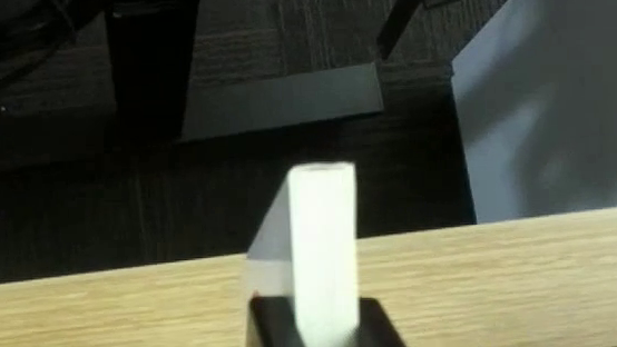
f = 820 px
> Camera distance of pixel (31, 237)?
Roughly 106 centimetres.
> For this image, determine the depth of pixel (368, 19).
Roughly 125 centimetres.
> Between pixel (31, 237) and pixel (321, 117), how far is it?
Roughly 42 centimetres.
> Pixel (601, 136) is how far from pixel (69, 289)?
Roughly 65 centimetres.
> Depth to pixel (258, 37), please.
Roughly 121 centimetres.
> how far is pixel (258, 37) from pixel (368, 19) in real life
Roughly 16 centimetres.
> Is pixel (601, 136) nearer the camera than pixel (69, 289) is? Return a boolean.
False
